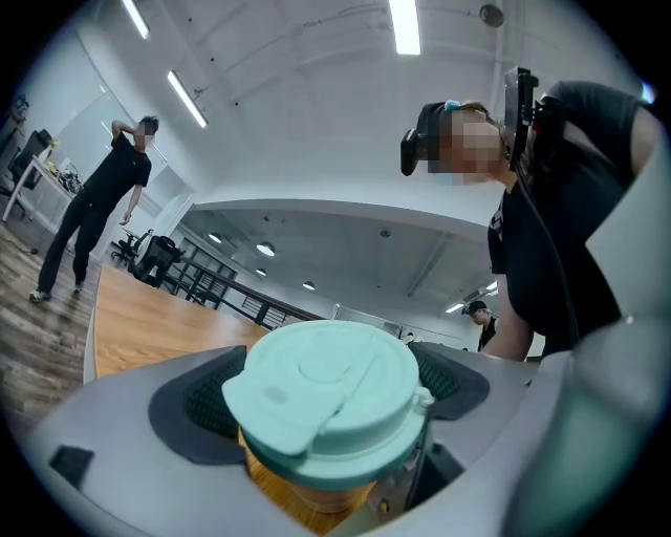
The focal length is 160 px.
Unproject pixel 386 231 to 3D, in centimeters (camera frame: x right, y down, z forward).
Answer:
(100.4, -71.4, 286.5)

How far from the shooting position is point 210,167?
2.828m

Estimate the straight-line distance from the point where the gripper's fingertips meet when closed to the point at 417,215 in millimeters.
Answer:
1620

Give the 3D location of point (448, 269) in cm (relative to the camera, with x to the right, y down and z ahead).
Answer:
(315.5, 0.1, 379.4)

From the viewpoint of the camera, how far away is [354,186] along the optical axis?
168.9 centimetres

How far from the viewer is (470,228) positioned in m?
1.216

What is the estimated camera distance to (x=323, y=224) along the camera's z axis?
4047 millimetres

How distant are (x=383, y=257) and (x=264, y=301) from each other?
3.800 metres

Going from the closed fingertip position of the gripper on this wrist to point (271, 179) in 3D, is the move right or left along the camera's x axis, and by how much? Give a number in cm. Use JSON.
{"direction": "left", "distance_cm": 100.3}

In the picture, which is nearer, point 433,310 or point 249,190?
point 249,190

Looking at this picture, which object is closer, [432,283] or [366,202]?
[366,202]

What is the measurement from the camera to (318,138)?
2.376 meters

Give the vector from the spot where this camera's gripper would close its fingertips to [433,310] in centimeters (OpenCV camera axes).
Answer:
(415.4, 169.3, 571.6)

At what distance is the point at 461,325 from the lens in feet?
17.762

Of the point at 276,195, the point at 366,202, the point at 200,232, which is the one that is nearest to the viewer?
the point at 366,202

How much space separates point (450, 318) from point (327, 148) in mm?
7253

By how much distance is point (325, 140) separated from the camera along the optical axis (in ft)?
7.744

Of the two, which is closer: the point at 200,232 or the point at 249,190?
the point at 249,190

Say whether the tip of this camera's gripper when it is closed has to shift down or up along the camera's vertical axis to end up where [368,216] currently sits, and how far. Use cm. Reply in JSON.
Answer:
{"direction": "up", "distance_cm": 62.3}

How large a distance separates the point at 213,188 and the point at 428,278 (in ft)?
20.923

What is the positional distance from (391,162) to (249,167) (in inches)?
114.04

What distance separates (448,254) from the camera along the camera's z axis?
11.003ft

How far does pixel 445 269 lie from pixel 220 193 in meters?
5.712

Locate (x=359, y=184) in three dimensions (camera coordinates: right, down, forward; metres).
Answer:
(0.300, -0.984, 1.692)

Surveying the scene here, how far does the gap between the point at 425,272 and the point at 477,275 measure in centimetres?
148.9

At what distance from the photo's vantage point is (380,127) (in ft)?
6.233

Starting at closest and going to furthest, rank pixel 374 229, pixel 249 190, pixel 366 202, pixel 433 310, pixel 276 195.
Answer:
pixel 366 202 < pixel 276 195 < pixel 249 190 < pixel 374 229 < pixel 433 310
